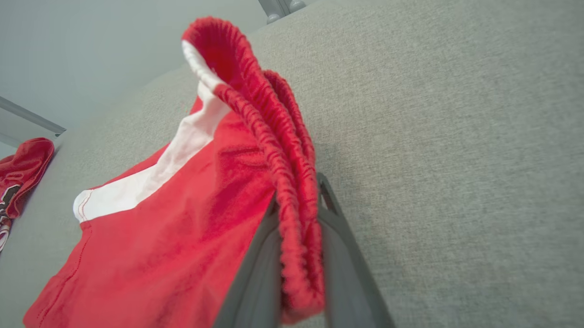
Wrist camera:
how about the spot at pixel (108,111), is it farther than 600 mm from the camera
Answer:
No.
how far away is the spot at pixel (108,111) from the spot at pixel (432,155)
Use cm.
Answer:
Around 46.5 cm.
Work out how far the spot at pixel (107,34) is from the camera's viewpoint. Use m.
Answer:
0.533 m.
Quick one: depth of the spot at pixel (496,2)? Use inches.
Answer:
The camera is 6.4 in from the spot at pixel (496,2).
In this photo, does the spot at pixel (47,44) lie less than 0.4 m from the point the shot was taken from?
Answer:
No.
